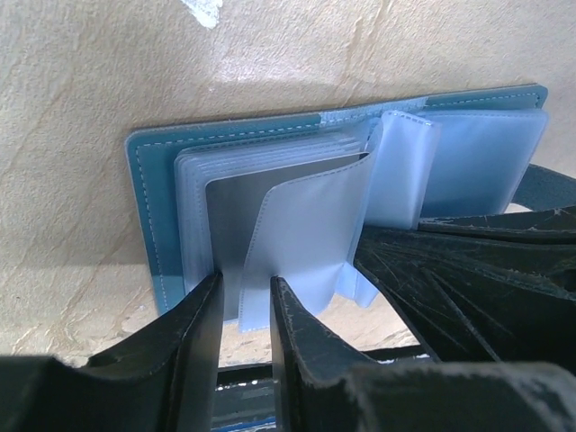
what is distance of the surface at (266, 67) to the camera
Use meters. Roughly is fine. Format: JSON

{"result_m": 0.11}

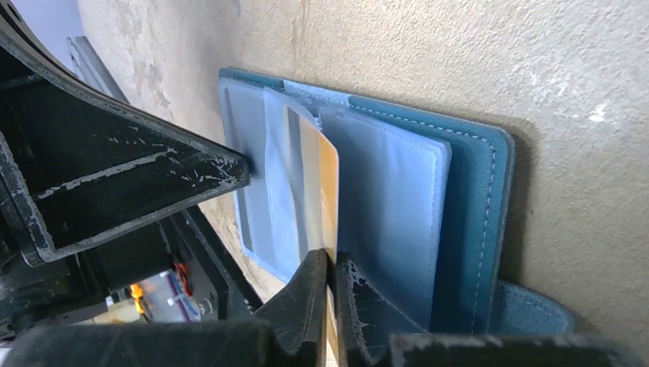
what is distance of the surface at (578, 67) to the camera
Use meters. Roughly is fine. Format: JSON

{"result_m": 0.08}

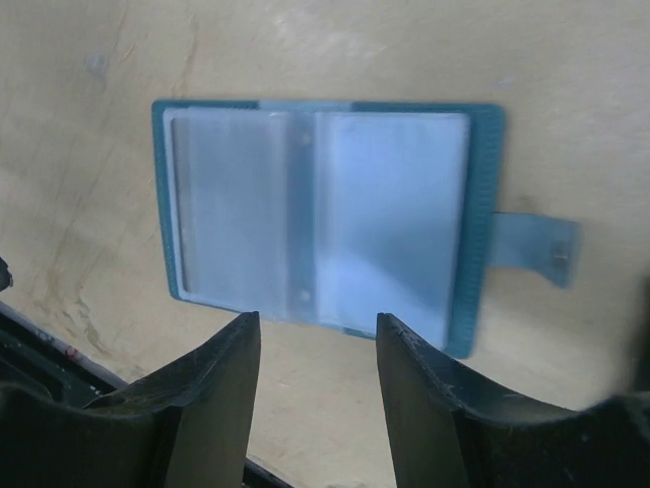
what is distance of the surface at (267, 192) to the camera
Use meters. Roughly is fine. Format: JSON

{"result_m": 0.19}

